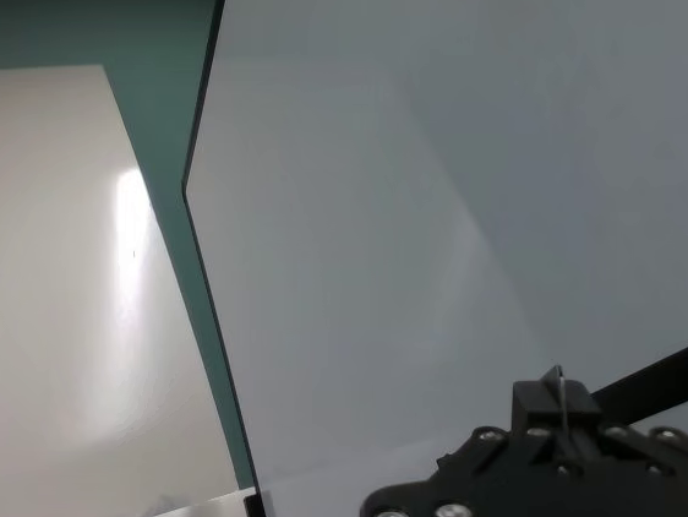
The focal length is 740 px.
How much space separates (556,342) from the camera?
1.003 ft

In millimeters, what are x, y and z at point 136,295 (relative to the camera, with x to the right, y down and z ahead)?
(-392, 71, 1415)

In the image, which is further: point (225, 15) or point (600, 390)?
point (225, 15)

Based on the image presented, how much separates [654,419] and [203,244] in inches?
27.98

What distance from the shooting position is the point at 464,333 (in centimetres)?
37.1

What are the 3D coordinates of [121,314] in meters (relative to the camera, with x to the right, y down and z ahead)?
(-0.409, 0.103, 1.381)

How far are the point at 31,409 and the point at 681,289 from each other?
1.186m

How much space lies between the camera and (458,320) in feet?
1.226

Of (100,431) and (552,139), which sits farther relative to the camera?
(100,431)

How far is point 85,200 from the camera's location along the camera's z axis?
5.039 feet

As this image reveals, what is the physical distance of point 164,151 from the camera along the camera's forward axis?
5.873 feet

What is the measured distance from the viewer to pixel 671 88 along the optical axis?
0.772 ft

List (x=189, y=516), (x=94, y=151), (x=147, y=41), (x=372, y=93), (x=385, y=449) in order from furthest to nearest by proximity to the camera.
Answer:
(x=147, y=41), (x=94, y=151), (x=189, y=516), (x=385, y=449), (x=372, y=93)

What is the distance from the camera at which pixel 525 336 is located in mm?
324

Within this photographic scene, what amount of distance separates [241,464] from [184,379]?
0.601 feet

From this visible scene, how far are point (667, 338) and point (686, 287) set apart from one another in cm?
2.1

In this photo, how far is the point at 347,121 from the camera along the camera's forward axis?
0.465 metres

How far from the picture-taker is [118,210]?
60.62 inches

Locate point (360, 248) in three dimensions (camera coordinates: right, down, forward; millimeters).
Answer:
(11, -7, 473)

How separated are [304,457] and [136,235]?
0.962 metres

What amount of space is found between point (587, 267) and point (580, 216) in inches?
0.78

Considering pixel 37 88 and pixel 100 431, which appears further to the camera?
pixel 37 88

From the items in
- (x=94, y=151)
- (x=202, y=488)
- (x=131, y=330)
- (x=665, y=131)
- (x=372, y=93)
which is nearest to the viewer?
(x=665, y=131)
